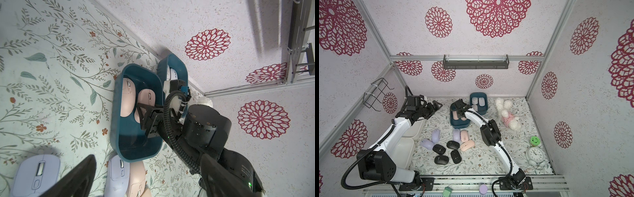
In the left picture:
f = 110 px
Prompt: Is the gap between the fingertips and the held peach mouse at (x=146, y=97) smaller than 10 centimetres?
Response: no

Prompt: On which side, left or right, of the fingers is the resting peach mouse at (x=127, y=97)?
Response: left

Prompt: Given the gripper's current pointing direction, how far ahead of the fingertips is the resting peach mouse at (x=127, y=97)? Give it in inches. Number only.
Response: 9

